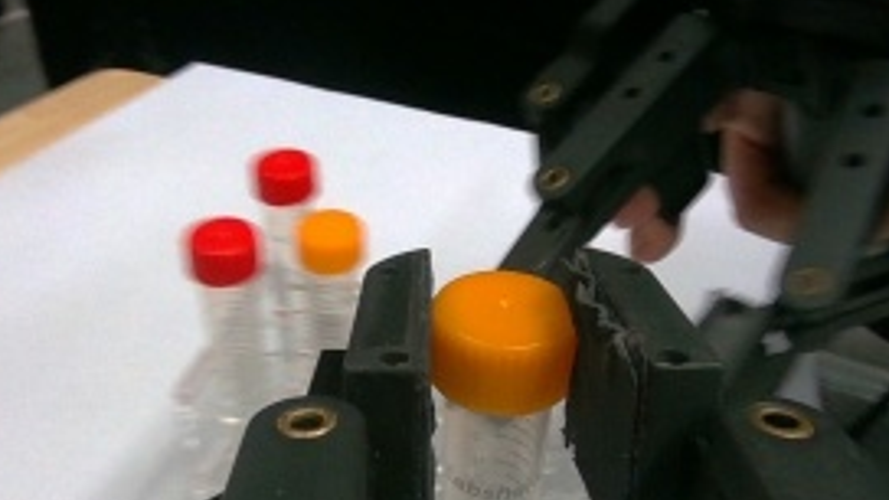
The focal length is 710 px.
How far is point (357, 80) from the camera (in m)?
1.191
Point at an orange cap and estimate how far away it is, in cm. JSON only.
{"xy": [501, 341], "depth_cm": 8.4}
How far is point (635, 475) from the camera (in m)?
0.074
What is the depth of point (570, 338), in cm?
8.7
